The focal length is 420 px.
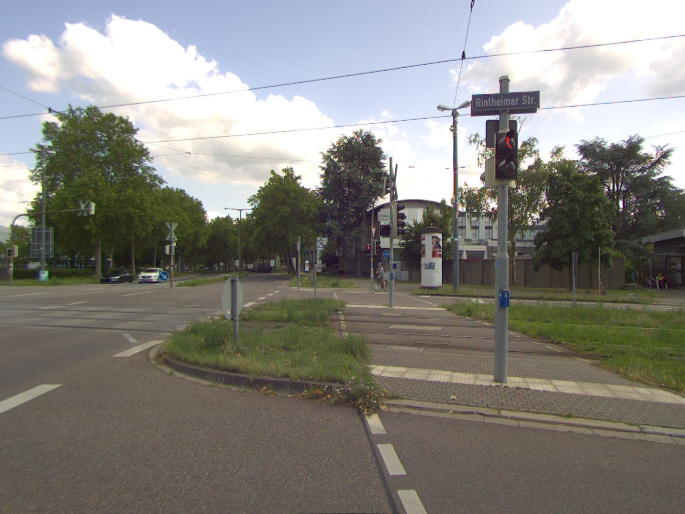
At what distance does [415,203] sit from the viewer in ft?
173

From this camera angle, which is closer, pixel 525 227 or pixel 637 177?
pixel 525 227

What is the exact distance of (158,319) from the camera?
1074 centimetres

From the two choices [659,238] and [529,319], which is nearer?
[529,319]

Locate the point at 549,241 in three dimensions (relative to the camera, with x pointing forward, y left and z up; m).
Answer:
(28.34, -14.04, 1.00)

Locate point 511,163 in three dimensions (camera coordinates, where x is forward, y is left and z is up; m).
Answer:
(5.25, -2.12, 1.13)

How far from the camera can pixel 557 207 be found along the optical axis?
26.8 metres

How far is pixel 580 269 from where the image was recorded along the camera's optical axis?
32.0m

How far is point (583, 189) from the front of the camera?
28.0 meters

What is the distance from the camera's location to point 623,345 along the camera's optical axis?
7.21 meters

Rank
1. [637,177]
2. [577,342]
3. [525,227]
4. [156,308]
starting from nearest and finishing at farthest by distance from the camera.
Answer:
[577,342], [156,308], [525,227], [637,177]

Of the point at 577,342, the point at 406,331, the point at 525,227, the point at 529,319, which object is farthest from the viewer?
the point at 525,227

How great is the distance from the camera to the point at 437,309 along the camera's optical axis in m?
13.6

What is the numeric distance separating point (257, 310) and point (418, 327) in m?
4.65

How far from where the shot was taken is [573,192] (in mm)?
26707

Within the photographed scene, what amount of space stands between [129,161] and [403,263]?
31890mm

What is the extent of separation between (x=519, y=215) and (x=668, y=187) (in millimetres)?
30435

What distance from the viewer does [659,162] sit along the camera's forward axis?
52046 millimetres

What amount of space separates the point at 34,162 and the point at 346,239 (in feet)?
113

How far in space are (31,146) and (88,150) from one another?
7.32 meters

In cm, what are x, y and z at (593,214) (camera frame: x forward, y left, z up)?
(2608, -1569, 256)

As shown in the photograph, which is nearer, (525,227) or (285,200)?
(525,227)

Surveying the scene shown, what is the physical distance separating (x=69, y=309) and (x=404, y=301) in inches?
432
